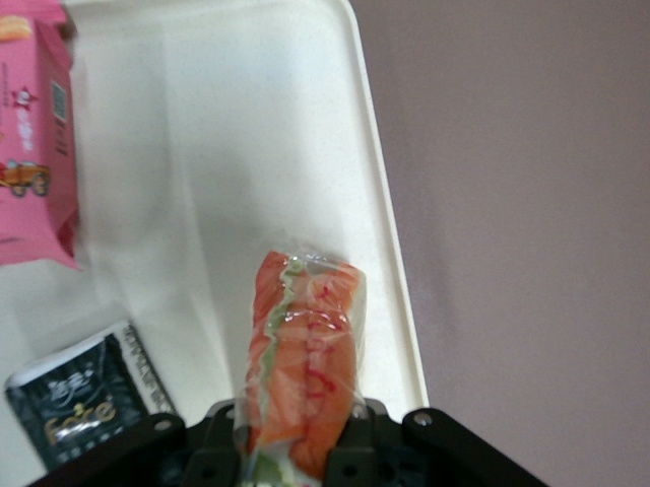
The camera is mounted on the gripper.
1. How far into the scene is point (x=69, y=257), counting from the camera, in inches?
About 7.0 inches.
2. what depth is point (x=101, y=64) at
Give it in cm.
The depth is 19.5 centimetres.
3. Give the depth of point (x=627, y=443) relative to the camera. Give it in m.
It's roughly 0.233 metres from the lens.
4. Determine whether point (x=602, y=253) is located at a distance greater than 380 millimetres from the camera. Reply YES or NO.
NO.
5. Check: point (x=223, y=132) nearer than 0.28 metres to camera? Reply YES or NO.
YES.
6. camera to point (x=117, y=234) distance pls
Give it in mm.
Depth: 200 millimetres.
